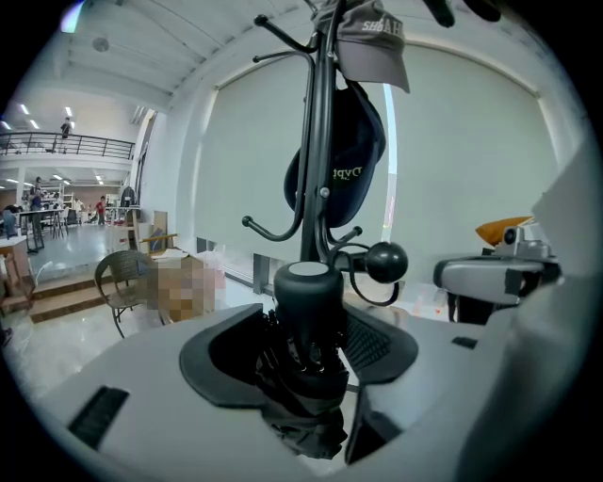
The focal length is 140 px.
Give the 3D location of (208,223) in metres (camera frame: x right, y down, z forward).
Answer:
(-0.871, -0.133, 1.208)

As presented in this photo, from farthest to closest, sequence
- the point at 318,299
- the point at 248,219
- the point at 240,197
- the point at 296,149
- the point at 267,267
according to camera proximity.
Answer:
1. the point at 267,267
2. the point at 240,197
3. the point at 296,149
4. the point at 248,219
5. the point at 318,299

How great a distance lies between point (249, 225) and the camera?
25.2cm

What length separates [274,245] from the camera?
3.094 ft

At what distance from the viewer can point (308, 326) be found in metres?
0.074

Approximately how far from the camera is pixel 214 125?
1102 millimetres

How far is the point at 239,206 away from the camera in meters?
1.029

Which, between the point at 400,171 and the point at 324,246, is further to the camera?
the point at 400,171

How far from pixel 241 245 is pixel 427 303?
144.5 centimetres

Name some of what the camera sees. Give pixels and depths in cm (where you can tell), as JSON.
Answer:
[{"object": "bare hook", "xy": [272, 237], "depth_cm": 22.9}, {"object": "umbrella", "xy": [306, 410]}, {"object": "ball-tipped hook", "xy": [384, 262]}]

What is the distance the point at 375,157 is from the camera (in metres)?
0.169

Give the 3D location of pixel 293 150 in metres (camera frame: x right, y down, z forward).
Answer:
(-0.045, -0.555, 0.815)

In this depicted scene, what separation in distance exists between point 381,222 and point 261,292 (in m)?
1.009

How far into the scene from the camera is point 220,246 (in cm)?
132.7

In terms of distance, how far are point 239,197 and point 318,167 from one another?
1.010 meters

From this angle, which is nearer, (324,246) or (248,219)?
(324,246)

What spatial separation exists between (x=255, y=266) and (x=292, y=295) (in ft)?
3.582

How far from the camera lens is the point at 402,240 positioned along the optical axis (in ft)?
2.131
